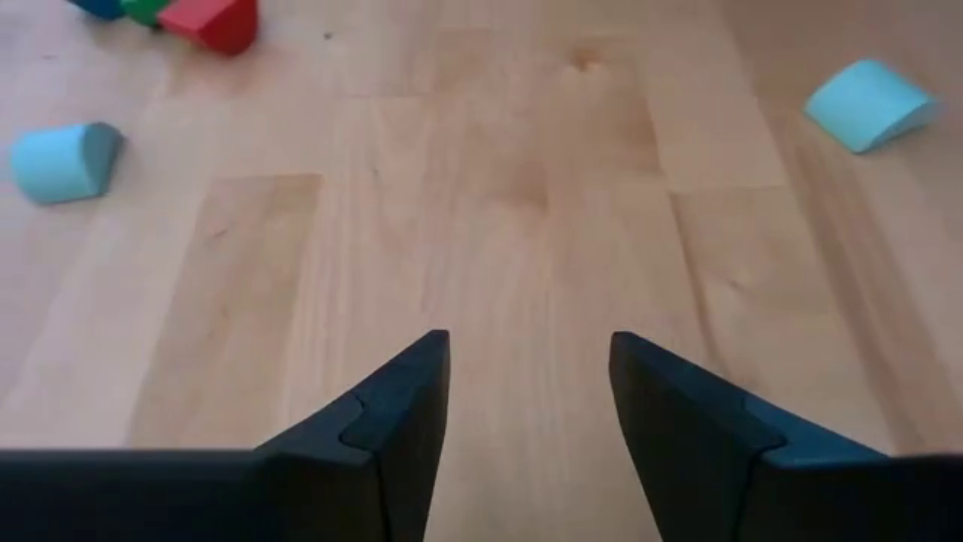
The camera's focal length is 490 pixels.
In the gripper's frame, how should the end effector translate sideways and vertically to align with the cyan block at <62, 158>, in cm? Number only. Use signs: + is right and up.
[-18.4, 3.3]
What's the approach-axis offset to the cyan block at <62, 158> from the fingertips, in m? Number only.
0.105
